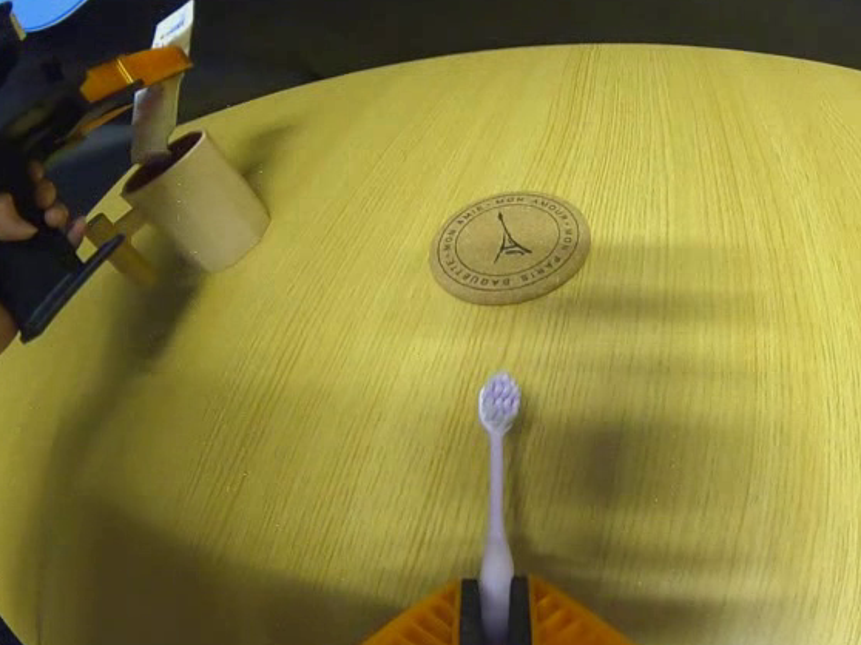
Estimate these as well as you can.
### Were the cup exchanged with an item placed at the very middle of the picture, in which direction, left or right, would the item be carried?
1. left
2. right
1

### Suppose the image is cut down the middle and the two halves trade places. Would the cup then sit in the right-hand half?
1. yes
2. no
1

